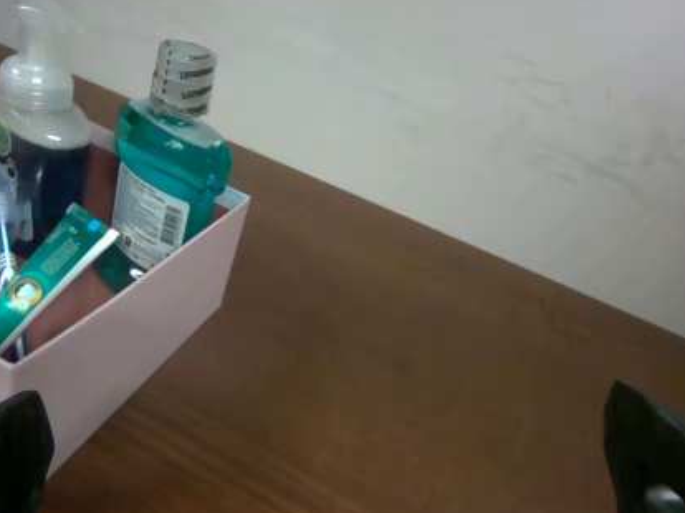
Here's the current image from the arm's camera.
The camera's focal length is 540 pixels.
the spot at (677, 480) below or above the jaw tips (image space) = below
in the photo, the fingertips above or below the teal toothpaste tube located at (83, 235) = below
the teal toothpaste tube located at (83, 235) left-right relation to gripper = left
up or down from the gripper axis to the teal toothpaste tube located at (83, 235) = down
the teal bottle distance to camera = 30.1 centimetres
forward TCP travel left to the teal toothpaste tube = 22.1 centimetres
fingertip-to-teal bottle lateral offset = left 7.6 centimetres
